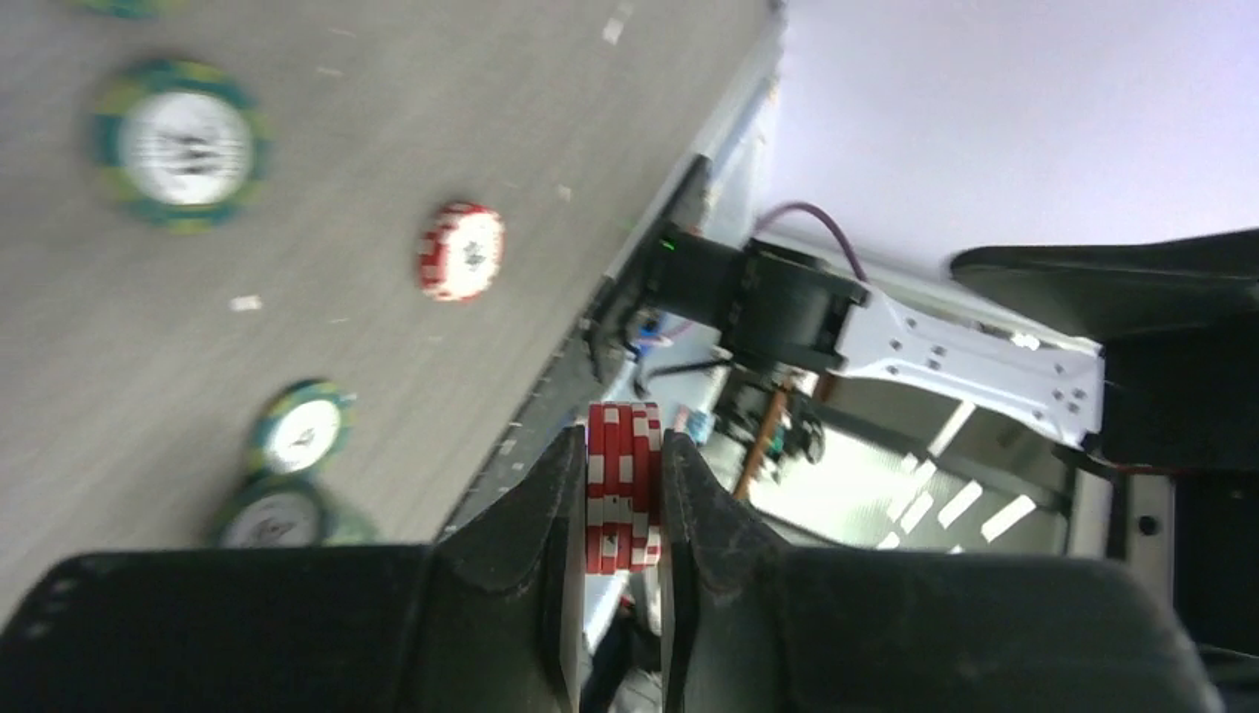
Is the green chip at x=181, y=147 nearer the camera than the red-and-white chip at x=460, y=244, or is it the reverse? the green chip
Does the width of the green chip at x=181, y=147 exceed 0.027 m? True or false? true
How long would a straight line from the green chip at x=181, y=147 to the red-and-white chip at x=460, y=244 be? approx. 4.4 in
